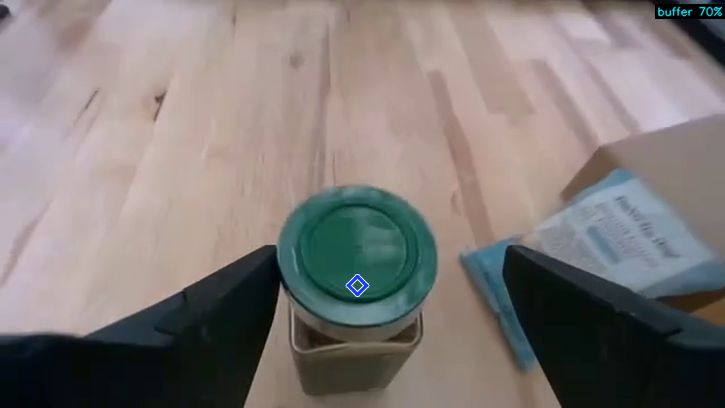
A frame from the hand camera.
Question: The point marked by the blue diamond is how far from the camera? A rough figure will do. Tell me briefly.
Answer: The camera is 4 inches from the point marked by the blue diamond.

